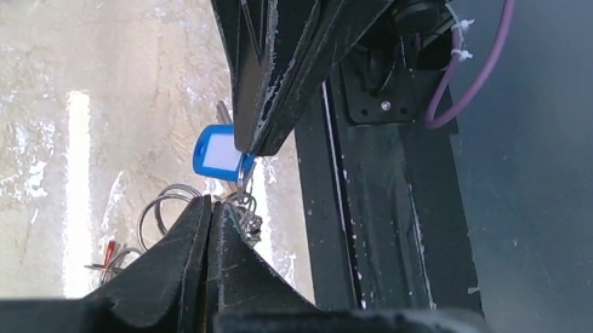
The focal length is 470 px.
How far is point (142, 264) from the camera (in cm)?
9.3
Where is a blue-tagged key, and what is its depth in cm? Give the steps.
Location: (218, 160)
Opposite edges: (196, 145), (254, 159)
Size in the image = sqrt((254 - 196)^2 + (159 - 145)^2) = 60 px
Actual size ≈ 2.5 cm
Distance = focal length * actual size / size in the image = 470 * 2.5 / 60 = 19.6 cm
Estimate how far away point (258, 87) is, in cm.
14.8
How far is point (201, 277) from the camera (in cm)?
8.9
